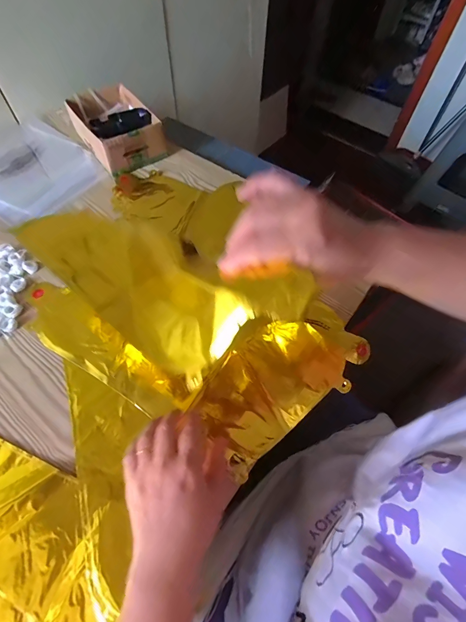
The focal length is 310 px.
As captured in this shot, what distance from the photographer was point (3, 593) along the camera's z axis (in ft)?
0.92

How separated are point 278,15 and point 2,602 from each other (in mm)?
1633

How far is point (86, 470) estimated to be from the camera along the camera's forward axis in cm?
33.6

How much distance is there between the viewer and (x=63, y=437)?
356 mm

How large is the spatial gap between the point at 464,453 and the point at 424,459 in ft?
0.10

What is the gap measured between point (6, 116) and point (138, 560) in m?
0.88

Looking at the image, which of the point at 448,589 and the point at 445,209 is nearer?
the point at 448,589

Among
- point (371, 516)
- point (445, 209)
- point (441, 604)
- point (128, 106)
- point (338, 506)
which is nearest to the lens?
point (441, 604)

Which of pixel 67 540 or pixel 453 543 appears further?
pixel 67 540

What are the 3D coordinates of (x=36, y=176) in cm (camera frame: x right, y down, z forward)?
(-38.6, -26.5, 60.8)

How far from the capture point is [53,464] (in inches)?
13.34

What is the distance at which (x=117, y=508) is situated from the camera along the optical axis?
1.036 feet

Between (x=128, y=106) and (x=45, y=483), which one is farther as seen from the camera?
(x=128, y=106)

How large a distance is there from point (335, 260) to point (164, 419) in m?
0.23

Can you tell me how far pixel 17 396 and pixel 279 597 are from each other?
0.38 m

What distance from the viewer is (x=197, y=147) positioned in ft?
2.48

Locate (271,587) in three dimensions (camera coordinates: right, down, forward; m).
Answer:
(0.045, 0.322, 0.361)

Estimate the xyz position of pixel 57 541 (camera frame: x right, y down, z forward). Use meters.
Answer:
(-0.172, 0.226, 0.303)

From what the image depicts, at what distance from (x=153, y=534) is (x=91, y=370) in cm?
21.6

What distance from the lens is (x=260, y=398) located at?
36.4cm

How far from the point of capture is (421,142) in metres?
2.05

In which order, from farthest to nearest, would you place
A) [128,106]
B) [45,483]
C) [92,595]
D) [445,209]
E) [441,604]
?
[445,209], [128,106], [45,483], [92,595], [441,604]

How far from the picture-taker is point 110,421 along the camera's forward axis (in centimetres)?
36.7
